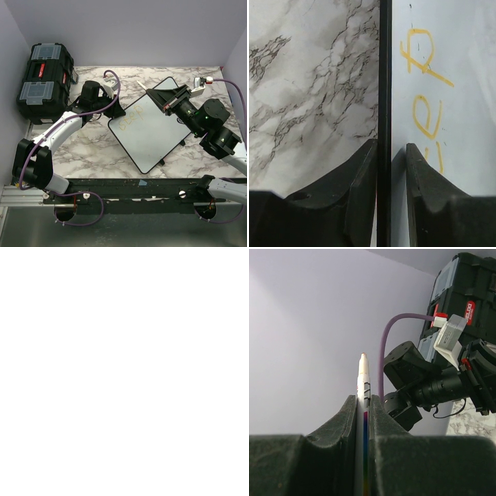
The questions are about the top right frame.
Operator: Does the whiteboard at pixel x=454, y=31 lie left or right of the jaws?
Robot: right
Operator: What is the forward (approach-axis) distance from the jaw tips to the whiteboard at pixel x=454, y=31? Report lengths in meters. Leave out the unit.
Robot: 0.130
